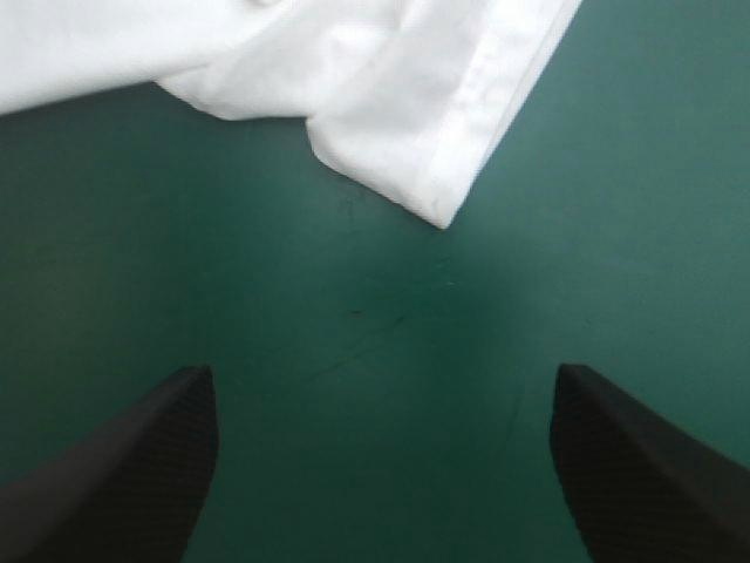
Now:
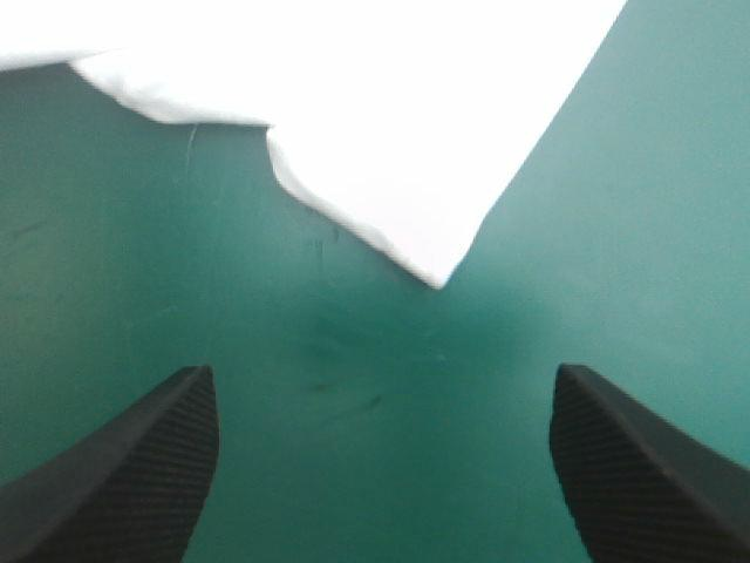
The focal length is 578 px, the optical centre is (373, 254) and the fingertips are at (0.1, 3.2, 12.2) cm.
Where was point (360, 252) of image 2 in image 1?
[381, 206]
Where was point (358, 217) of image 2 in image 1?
[378, 179]
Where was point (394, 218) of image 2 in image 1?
[406, 177]
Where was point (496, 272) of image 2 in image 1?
[490, 217]
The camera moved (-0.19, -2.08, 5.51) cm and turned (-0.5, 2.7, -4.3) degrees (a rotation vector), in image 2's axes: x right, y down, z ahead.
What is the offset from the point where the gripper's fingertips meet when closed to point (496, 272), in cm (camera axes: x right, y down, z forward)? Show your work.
In image 1: (490, 217)
Lens distortion: small
Without the rotation = (490, 217) rotated by (0.5, -2.7, 4.3) degrees = (465, 220)
Shift in y = 220 - 272 = -52 px
Pixels from centre = 220 - 254 = -34 px
Depth = (focal length * move down - pixels from centre * move ahead) / shift = (578 * (-2.08) - (-34) * 5.51) / (-52) = (-1202.24 - (-187.34)) / (-52) = -1014.9 / (-52) = 19.5 cm
Right of the camera = (x - centre x) * depth / focal length = (496 - 373) * 19.5 / 578 = 4.1 cm
Down from the camera = (y - centre y) * depth / focal length = (272 - 254) * 19.5 / 578 = 0.6 cm
Offset = (right, down, depth) - fingertips = (4.1, 0.6, 19.5) - (0.1, 3.2, 12.2) = (4.0, -2.6, 7.3) cm
Between the fingers? no
